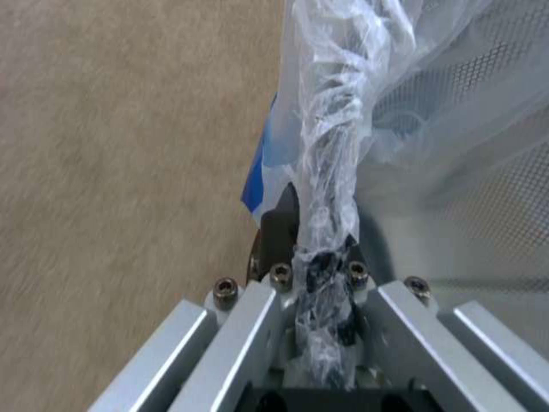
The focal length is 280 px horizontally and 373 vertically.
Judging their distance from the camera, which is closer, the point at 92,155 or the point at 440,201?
the point at 440,201

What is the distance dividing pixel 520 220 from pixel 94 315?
17.10 inches

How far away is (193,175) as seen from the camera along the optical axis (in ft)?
1.460

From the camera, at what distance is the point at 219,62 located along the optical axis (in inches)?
20.79

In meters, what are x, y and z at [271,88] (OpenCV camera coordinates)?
(-0.008, -0.181, 0.558)

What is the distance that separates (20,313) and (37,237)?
0.069 metres

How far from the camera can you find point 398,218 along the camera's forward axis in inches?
10.08

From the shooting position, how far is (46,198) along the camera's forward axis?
1.179ft

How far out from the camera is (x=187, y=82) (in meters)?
0.489

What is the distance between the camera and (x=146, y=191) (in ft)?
1.346

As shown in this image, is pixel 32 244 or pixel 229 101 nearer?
pixel 32 244

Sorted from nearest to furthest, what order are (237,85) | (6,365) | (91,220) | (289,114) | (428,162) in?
(289,114) → (428,162) → (6,365) → (91,220) → (237,85)

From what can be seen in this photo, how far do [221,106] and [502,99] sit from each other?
0.417 meters

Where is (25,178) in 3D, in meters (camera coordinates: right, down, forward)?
(-0.326, -0.029, 0.357)

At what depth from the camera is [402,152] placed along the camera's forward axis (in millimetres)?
218

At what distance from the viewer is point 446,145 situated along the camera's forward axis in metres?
0.202

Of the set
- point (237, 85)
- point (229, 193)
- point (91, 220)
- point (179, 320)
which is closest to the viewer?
point (179, 320)

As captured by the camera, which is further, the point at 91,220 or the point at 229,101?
the point at 229,101

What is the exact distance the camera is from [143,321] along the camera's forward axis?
364 mm

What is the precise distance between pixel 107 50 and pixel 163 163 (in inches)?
6.89

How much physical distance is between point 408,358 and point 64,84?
1.682 ft

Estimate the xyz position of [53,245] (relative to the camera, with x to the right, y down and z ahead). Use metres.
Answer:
(-0.283, 0.035, 0.348)

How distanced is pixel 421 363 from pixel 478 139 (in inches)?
6.66
